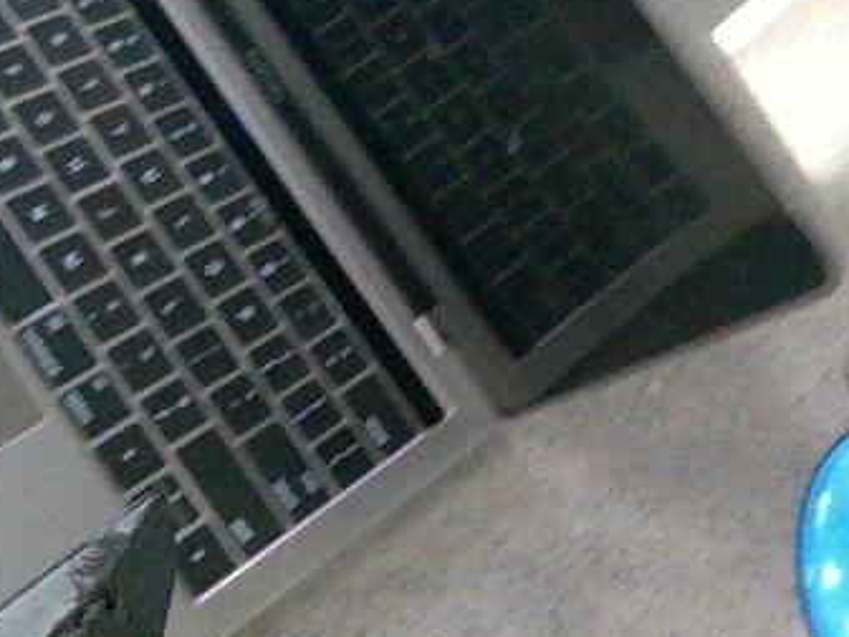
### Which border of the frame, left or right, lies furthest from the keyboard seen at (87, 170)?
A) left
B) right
B)

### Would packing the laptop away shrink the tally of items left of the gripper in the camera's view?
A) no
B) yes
B)

